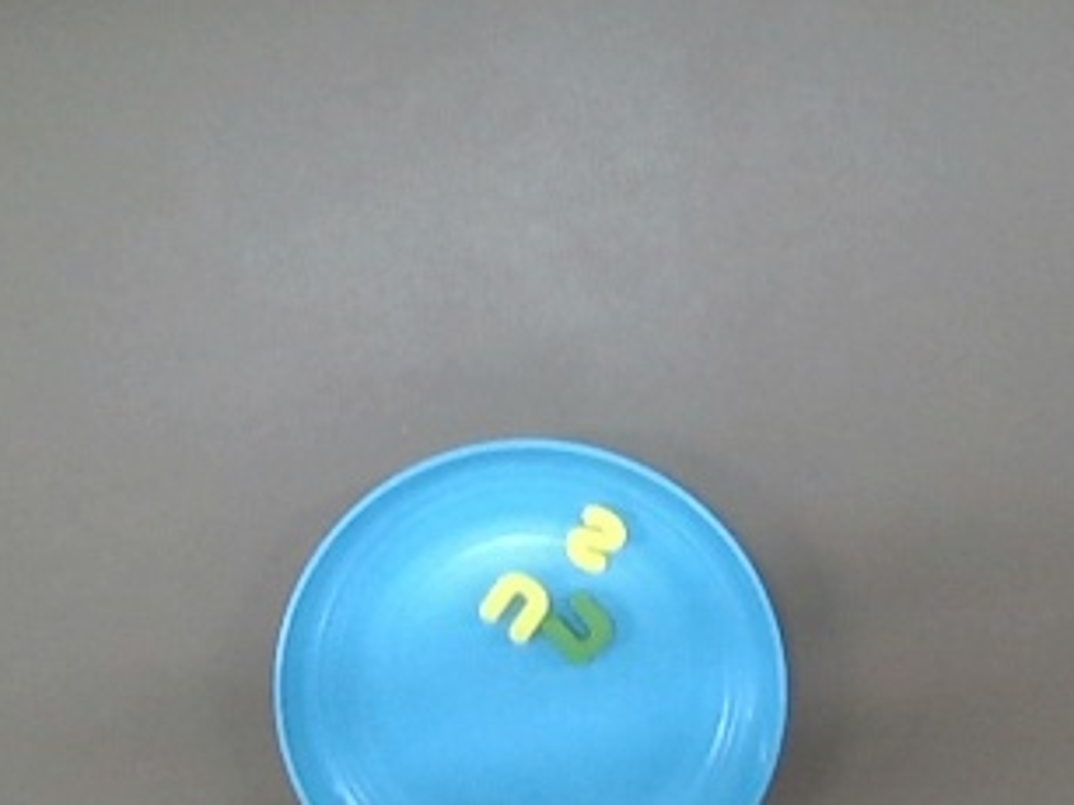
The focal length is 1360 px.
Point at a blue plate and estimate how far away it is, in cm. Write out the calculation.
Pixel: (530, 775)
Edges: (278, 691), (785, 691)
Span in the image = 785 - 278 = 507 px
Physical span: about 19.6 cm
Depth = focal length * physical span / span in the image = 1360 * 19.6 / 507 = 52.6 cm
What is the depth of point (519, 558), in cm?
53.5
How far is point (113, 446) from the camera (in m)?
0.54
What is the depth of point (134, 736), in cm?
55.0
